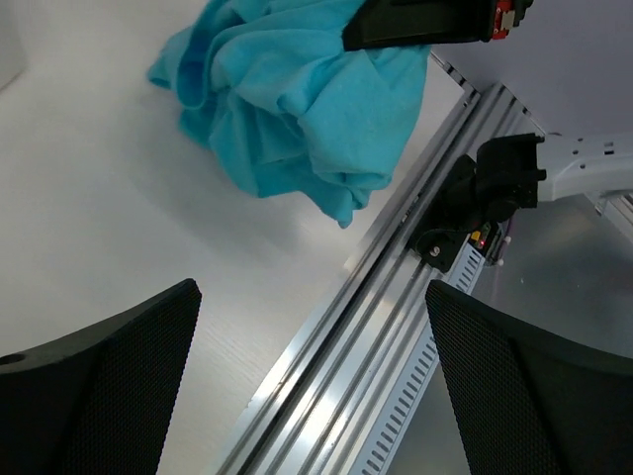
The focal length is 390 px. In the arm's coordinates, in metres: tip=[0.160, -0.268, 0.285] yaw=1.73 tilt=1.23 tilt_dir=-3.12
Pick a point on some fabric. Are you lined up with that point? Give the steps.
Fabric: at (295, 113)
Where the gripper would land if lowered vertically: (212, 342)
Error right in the picture ≈ 0.002 m
Error up in the picture ≈ 0.110 m
Picture right, in the arm's axes = (cos(yaw), sin(yaw)) = (cos(1.73), sin(1.73)) = (-0.159, 0.987)
Picture up, in the arm's axes = (-sin(yaw), cos(yaw)) = (-0.987, -0.159)
Move = error right × picture right + error up × picture up = 0.002 × (-0.159, 0.987) + 0.110 × (-0.987, -0.159) = (-0.109, -0.016) m
Goal = tip + move = (0.160, -0.268) + (-0.109, -0.016) = (0.051, -0.284) m
Length of the move = √((-0.109)² + (-0.016)²) = 0.110 m
Lined up (within 0.02 m)? 0.110 ≥ 0.02, so no
